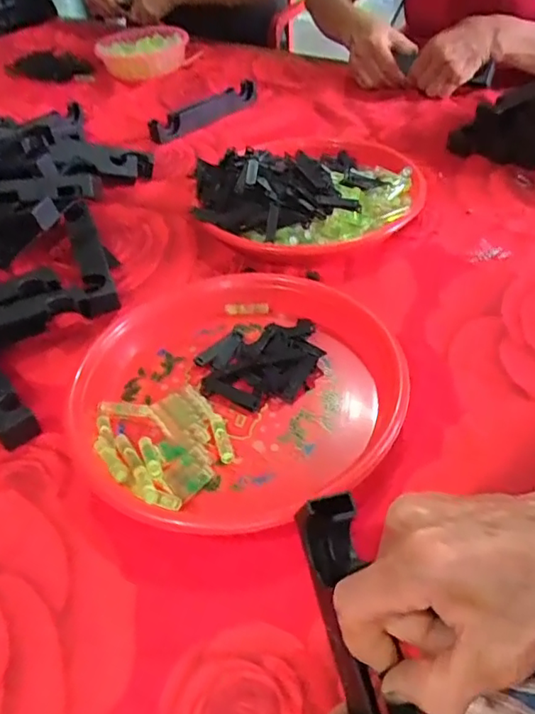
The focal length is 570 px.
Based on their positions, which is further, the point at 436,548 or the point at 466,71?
the point at 466,71

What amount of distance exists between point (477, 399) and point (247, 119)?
0.604m

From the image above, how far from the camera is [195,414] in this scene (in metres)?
0.434

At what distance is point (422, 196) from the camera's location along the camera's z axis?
2.014 ft

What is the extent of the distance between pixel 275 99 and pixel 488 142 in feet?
1.110

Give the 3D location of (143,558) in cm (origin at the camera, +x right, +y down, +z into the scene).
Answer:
(-7.9, 12.9, 36.5)

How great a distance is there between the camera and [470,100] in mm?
823

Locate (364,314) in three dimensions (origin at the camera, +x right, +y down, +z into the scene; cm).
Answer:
(8.0, -3.5, 46.8)

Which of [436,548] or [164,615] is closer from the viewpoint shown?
[436,548]

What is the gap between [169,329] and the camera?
1.647 feet

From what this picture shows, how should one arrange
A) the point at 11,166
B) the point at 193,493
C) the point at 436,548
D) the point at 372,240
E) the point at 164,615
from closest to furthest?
the point at 436,548
the point at 164,615
the point at 193,493
the point at 372,240
the point at 11,166

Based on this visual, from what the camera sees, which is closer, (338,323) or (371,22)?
(338,323)

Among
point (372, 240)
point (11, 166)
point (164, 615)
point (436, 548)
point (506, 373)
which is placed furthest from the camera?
point (11, 166)

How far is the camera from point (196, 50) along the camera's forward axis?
40.97 inches

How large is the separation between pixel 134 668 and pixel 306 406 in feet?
0.681

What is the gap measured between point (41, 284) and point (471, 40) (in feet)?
2.085

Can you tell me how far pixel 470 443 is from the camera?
1.331 feet

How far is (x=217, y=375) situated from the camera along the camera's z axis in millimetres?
464

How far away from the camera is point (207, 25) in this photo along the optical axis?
1.172 m

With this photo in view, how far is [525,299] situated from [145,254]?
1.275 ft

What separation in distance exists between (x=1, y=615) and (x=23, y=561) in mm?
34

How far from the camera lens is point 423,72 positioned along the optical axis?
0.811m

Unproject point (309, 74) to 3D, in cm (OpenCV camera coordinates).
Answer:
(6.7, -45.9, 92.4)
